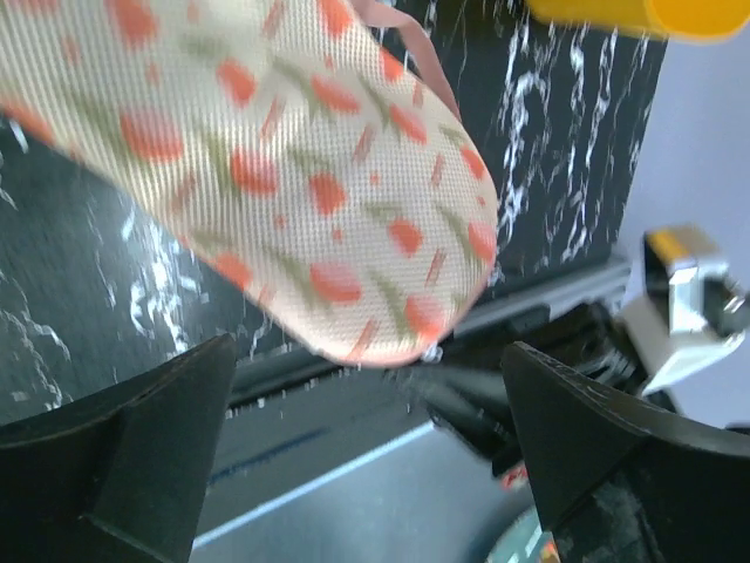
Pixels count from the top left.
Taken left-right from the claw, the bag seen at (259, 123) is located 6 centimetres to the left.
The bag seen at (259, 123) lies ahead of the gripper tips, along the gripper axis, by 13 centimetres.
